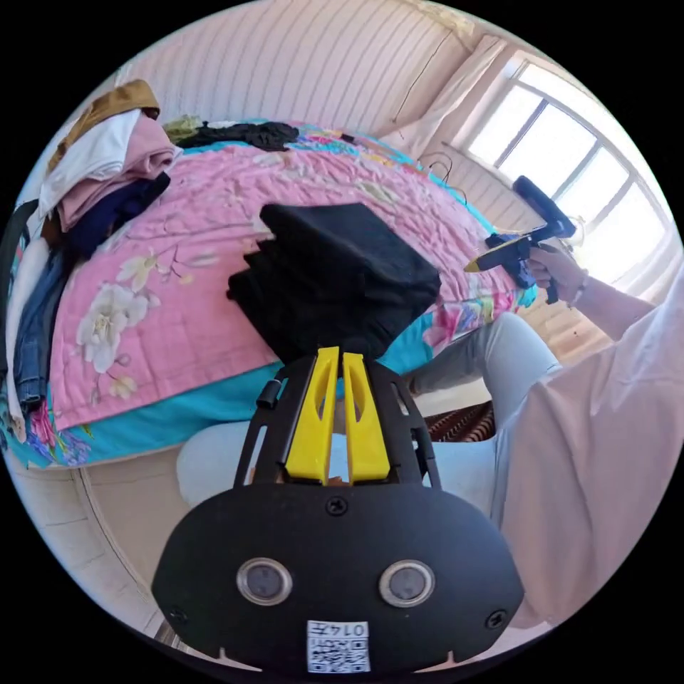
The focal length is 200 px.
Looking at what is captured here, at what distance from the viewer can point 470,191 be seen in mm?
1396

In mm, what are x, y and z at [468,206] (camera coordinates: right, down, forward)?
(851, -965, 1009)

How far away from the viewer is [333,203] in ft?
1.442

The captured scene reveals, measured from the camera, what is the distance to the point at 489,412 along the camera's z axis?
1.367ft

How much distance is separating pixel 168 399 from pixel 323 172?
2.523 feet

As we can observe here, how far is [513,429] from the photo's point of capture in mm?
248

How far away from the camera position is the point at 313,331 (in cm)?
25.6

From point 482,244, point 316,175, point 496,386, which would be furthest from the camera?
point 482,244

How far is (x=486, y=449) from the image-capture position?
0.250m

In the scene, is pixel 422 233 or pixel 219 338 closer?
pixel 219 338

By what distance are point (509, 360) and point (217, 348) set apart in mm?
611

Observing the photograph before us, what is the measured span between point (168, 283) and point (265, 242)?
16.0cm

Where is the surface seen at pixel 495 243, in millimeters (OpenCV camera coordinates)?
(670, -464, 664)

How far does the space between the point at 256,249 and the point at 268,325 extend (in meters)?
0.149

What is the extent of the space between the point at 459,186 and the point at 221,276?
95.14 inches

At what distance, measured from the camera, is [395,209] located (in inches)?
21.01

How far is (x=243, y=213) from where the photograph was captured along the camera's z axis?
309mm

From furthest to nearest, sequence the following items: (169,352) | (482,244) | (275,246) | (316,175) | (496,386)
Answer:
(482,244) > (316,175) > (496,386) > (275,246) > (169,352)

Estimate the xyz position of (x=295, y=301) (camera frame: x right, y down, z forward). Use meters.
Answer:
(-0.065, -0.063, 0.260)

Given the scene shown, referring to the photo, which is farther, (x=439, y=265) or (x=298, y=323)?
(x=439, y=265)

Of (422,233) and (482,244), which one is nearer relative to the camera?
(422,233)

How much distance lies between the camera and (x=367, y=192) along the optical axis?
55.7cm

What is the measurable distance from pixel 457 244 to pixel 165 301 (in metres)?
0.780
